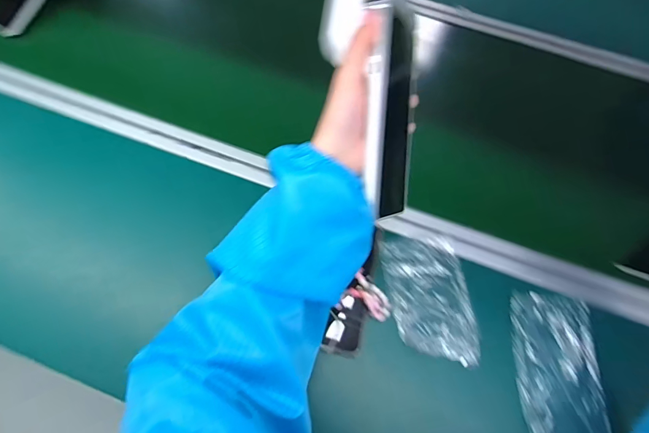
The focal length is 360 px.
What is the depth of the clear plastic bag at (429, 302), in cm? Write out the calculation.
Edge pixels: (427, 238), (463, 366)
True size ~ 16.3 cm
Size in pixels = sqrt((463 - 427)**2 + (366 - 238)**2) = 133 px
Distance from the camera = focal length * true size / size in pixels = 360 * 16.3 / 133 = 44.1 cm
